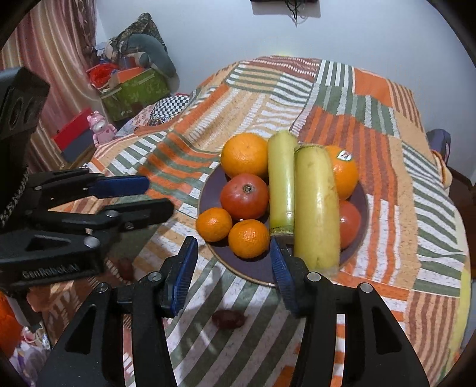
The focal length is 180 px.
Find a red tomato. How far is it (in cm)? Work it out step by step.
Pixel: (244, 196)
Edge pixels: (219, 198), (268, 195)
Apparent span = √((268 − 219)² + (198 − 195)²) = 49 px
Physical span ≈ 4.8 cm
Depth = focal length × physical span ÷ apparent span = 180 × 4.8 ÷ 49 = 17.6 cm
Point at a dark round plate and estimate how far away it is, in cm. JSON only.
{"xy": [259, 272], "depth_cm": 15.3}
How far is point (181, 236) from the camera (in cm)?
20.0
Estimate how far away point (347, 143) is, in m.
0.247
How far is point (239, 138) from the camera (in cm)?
20.8
